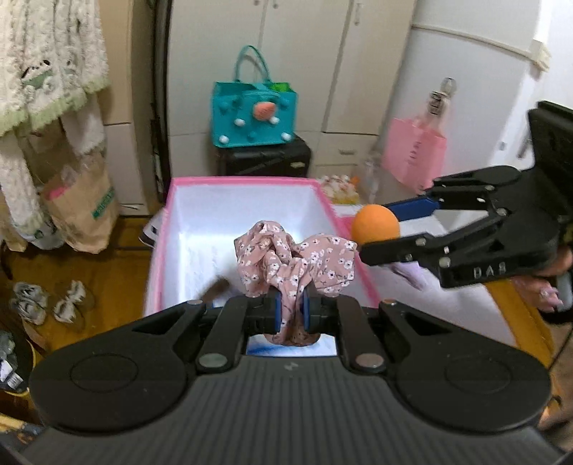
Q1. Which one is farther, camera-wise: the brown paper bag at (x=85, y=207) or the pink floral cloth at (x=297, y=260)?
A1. The brown paper bag is more distant.

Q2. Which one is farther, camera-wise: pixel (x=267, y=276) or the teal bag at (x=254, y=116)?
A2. The teal bag at (x=254, y=116) is more distant.

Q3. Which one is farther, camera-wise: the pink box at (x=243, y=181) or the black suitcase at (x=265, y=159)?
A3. The black suitcase is more distant.

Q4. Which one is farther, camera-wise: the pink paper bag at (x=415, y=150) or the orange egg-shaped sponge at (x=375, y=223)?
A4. The pink paper bag is more distant.

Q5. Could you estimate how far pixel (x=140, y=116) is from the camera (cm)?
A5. Its depth is about 100.5 cm.

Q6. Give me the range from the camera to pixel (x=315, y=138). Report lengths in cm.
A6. Looks like 122.0 cm.

